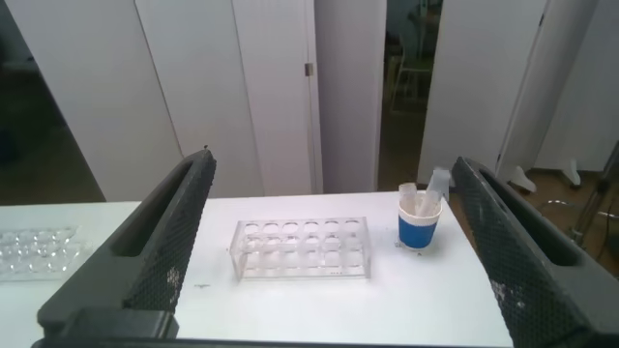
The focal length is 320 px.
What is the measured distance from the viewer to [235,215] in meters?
0.719

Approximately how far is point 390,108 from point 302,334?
2723 millimetres

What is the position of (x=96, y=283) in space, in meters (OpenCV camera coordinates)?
(-0.047, 0.023, 0.069)

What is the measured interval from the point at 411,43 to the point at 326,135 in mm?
1731

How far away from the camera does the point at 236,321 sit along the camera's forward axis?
497 mm

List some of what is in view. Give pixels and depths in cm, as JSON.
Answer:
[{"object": "rack", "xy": [302, 248], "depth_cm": 53.7}]

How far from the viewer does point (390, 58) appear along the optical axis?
281.6 cm

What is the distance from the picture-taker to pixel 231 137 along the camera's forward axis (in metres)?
1.552

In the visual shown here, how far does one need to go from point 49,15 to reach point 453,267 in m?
1.536

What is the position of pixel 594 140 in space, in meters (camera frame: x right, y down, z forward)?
(1.636, -0.213, 1.770)

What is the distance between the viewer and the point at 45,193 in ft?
7.706

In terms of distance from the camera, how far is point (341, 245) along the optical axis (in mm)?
533

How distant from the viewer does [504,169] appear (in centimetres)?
171.8

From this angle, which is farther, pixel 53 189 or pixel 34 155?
pixel 34 155

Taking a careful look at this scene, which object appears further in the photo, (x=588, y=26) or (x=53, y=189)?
(x=53, y=189)

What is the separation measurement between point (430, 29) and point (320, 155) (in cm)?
197.9

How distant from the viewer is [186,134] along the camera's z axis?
156.2cm

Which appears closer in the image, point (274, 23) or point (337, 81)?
point (274, 23)
